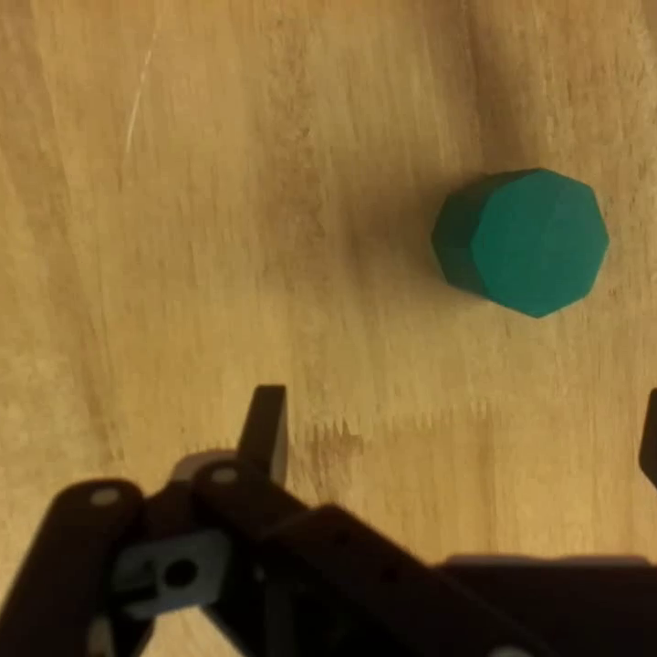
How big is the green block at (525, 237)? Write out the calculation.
Actual size ~ 4.9 cm
Edges: (443, 207), (599, 265)
Size in the image = sqrt((599 - 443)**2 + (265 - 207)**2) = 166 px
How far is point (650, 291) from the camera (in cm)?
22.5
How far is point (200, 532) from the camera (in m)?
0.111
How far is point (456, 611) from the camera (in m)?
0.076
